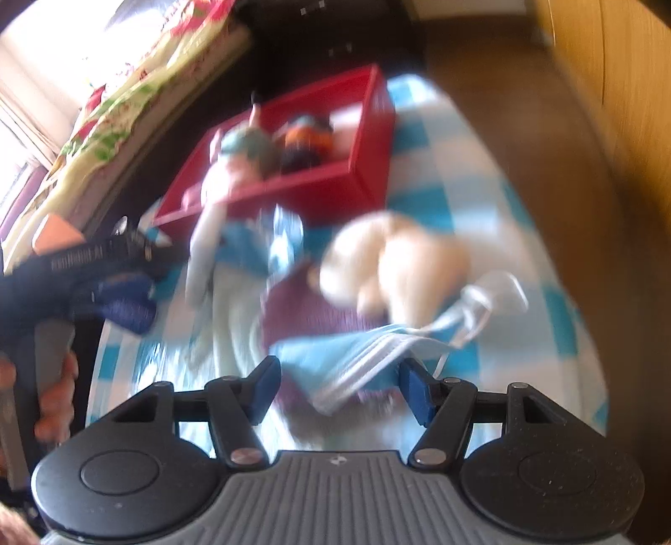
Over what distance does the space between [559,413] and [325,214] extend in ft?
0.78

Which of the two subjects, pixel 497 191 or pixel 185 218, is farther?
pixel 185 218

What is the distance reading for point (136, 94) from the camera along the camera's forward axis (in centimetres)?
57.6

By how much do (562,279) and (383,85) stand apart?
0.40 m

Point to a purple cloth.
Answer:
(302,310)

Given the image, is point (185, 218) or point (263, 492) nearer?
point (263, 492)

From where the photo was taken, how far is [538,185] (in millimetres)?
498

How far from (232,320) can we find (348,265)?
128mm

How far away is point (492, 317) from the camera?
194mm

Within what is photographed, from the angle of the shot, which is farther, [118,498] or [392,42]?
[392,42]

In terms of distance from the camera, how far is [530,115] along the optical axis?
579mm

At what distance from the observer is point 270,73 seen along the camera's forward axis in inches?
37.03

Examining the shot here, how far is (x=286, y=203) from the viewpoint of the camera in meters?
0.26

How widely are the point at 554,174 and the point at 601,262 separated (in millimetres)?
215

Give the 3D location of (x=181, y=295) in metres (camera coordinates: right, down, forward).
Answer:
(-0.191, 0.004, 0.349)

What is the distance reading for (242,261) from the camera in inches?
10.83

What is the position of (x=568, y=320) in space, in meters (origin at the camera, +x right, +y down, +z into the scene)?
(0.166, 0.021, 0.179)

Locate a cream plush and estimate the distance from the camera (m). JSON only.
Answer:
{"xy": [399, 260], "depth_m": 0.174}

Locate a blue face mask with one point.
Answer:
(335,360)

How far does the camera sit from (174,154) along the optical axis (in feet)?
2.26
